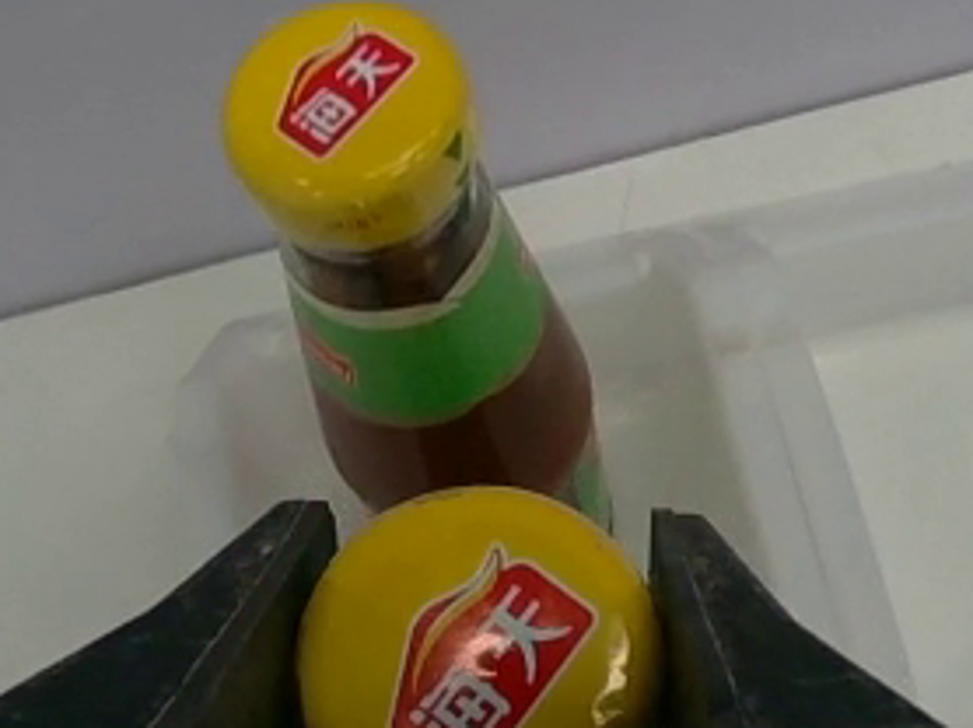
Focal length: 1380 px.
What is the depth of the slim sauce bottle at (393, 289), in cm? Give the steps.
Physical span ≈ 3.6 cm
Opposite edges: (299, 321), (522, 246)
Span in the image = √((522 − 299)² + (321 − 246)²) = 235 px
Distance from the camera = focal length × physical span / span in the image = 1380 × 3.6 / 235 = 21.1 cm
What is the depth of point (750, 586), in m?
0.12
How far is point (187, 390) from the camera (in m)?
0.29
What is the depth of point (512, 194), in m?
0.39
